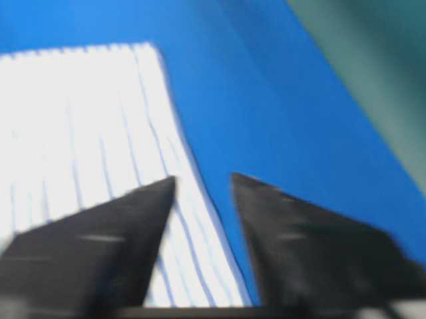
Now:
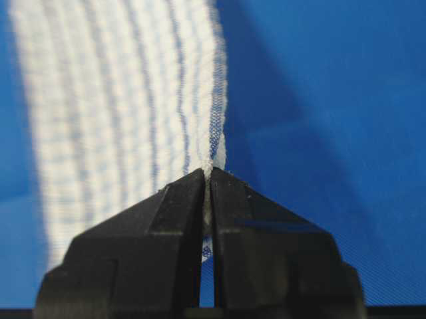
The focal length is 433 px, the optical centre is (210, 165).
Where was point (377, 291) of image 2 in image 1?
out of view
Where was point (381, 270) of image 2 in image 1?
out of view
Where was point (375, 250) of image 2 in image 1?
out of view
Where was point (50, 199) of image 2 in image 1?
out of view
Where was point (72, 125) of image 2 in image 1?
out of view
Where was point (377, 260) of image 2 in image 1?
out of view
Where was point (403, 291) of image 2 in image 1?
out of view
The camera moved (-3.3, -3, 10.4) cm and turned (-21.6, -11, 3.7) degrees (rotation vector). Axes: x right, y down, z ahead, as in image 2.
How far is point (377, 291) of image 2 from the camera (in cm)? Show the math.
Same point in image 1: out of view, so can't triangulate
Depth by eye ≈ 20.3 cm
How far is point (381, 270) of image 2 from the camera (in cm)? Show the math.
Same point in image 1: out of view, so can't triangulate
Depth by eye ≈ 20.6 cm
